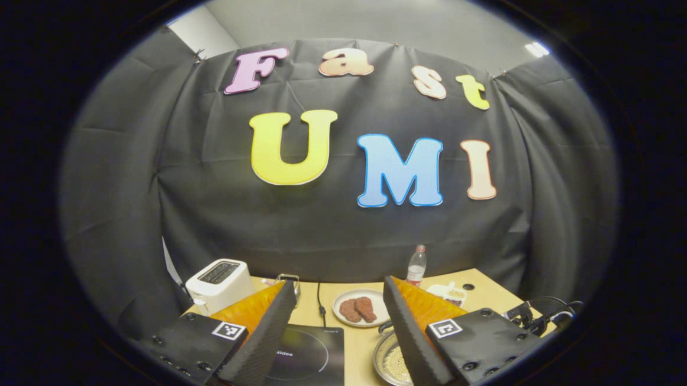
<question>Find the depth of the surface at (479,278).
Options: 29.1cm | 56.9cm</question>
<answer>56.9cm</answer>
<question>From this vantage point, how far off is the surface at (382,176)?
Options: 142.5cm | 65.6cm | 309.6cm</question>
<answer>65.6cm</answer>
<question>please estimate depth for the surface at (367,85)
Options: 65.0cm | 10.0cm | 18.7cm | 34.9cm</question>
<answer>65.0cm</answer>
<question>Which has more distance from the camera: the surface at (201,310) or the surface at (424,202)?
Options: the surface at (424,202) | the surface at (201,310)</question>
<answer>the surface at (424,202)</answer>
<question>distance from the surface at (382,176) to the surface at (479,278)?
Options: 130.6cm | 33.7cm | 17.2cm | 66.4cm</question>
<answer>66.4cm</answer>
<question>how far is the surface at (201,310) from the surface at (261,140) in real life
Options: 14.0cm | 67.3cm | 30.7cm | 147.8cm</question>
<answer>67.3cm</answer>
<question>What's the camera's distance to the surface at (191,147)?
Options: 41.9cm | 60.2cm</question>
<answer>60.2cm</answer>
